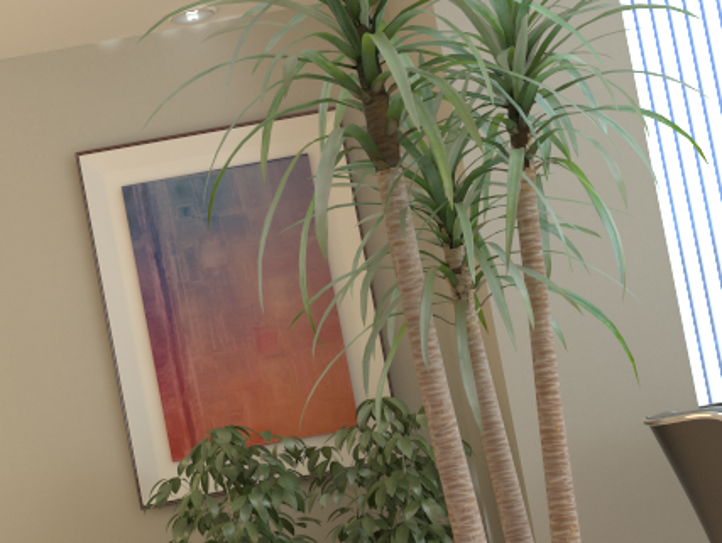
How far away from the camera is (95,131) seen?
23.7 ft

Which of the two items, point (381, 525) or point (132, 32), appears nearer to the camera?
point (381, 525)

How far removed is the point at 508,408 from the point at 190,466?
4.72 ft

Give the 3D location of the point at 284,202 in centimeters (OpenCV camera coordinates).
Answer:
(-37, -33, 725)

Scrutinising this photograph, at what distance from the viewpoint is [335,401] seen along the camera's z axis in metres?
7.17

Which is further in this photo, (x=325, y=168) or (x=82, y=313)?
(x=82, y=313)

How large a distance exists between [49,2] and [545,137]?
4.42m

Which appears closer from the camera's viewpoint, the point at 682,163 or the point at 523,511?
the point at 523,511

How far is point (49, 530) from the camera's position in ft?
22.8

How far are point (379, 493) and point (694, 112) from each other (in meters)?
2.55

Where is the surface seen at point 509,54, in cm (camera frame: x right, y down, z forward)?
(24, -35, 255)

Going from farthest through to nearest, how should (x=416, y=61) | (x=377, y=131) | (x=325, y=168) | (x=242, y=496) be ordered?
(x=416, y=61) > (x=242, y=496) > (x=377, y=131) > (x=325, y=168)

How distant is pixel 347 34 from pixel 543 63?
330mm

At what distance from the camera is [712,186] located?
741 centimetres

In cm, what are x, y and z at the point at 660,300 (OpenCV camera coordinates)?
(126, 13, 651)

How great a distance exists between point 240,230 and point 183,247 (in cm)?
29

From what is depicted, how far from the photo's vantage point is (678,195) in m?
7.38

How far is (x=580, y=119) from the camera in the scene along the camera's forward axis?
6.56 m

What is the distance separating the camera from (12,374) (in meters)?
7.02

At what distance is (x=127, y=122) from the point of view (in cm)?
724

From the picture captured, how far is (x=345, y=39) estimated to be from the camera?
2.58 meters

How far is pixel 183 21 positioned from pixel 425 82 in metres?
4.66

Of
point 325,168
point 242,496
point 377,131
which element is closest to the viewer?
point 325,168
